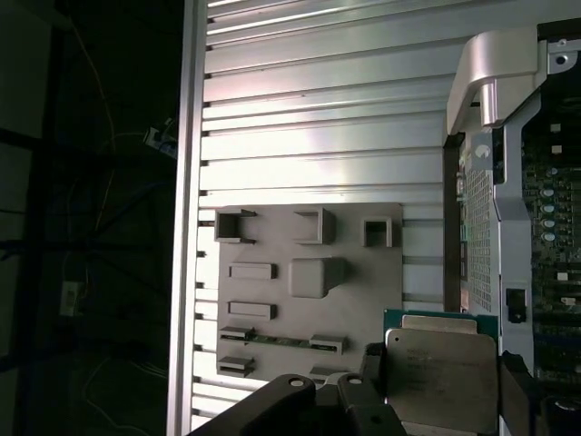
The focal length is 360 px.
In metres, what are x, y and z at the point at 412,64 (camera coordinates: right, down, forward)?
(0.131, -0.171, 0.379)

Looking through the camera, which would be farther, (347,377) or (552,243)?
(552,243)

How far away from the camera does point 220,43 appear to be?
45.6 cm

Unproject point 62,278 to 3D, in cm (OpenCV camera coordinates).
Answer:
(-102.1, 24.0, 160.6)

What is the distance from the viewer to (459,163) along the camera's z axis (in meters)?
0.34

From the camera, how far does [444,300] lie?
1.116 ft

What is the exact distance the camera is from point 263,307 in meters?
0.40

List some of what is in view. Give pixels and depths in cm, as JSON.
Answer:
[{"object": "fixture plate", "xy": [282, 250], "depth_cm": 40.3}, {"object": "cpu", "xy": [445, 376], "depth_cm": 14.8}]

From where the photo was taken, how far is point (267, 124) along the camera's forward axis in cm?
42.7

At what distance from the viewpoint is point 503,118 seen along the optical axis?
21.4 cm

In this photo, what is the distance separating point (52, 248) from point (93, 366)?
1.817 feet

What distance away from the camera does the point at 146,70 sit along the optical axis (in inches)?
60.13

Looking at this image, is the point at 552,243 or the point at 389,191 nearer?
the point at 552,243

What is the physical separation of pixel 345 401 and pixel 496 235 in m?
0.15

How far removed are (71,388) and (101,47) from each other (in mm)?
1511

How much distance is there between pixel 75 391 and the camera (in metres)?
1.53

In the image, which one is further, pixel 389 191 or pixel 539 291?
pixel 389 191

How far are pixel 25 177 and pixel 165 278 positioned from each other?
83.0 cm
